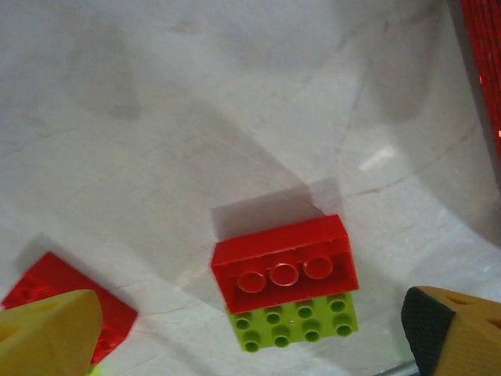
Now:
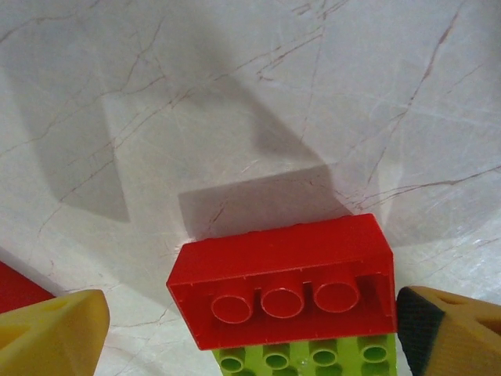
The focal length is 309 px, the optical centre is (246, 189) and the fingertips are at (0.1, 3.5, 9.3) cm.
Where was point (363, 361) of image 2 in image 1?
[333, 315]
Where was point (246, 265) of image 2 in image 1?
[261, 249]
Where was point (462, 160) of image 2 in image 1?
[378, 176]
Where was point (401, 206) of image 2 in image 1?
[348, 208]
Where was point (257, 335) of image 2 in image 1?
[267, 301]
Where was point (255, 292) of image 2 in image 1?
[266, 270]
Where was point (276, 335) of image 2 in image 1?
[281, 299]
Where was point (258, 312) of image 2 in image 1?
[268, 284]
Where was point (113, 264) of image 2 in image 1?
[155, 263]
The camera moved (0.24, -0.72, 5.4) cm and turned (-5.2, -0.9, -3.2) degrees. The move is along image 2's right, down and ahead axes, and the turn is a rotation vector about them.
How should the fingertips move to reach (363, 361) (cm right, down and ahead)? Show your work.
In image 1: (333, 315)
Lens distortion: small
Corrected for the turn = (333, 315) rotated by (5.2, 0.9, 3.2) degrees = (329, 288)
Shift in y = 288 − 361 = -73 px
Pixels from centre = 288 − 189 = 99 px
Depth = (focal length × move down − pixels from centre × move ahead) ÷ shift = (309 × (-0.72) − 99 × 5.4) ÷ (-73) = (-222.48 − 534.6) ÷ (-73) = -757.08 ÷ (-73) = 10.4 cm
Right of the camera = (x − centre x) × depth ÷ focal length = (363 − 246) × 10.4 ÷ 309 = 3.9 cm
Down from the camera = (y − centre y) × depth ÷ focal length = (361 − 189) × 10.4 ÷ 309 = 5.8 cm
Offset = (right, down, depth) − fingertips = (3.9, 5.8, 10.4) − (0.1, 3.5, 9.3) = (3.8, 2.3, 1.1) cm
Between the fingers? no
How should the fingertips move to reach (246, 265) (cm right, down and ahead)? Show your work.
In image 1: (261, 249)
Lens distortion: small
Corrected for the turn = (261, 249) rotated by (5.2, 0.9, 3.2) degrees = (263, 221)
Shift in y = 221 − 265 = -44 px
Pixels from centre = 221 − 189 = 32 px
Depth = (focal length × move down − pixels from centre × move ahead) ÷ shift = (309 × (-0.72) − 32 × 5.4) ÷ (-44) = (-222.48 − 172.8) ÷ (-44) = -395.28 ÷ (-44) = 9.0 cm
Right of the camera = (x − centre x) × depth ÷ focal length = (246 − 246) × 9.0 ÷ 309 = 0.0 cm
Down from the camera = (y − centre y) × depth ÷ focal length = (265 − 189) × 9.0 ÷ 309 = 2.2 cm
Offset = (right, down, depth) − fingertips = (0.0, 2.2, 9.0) − (0.1, 3.5, 9.3) = (-0.1, -1.3, -0.3) cm
Between the fingers? maybe
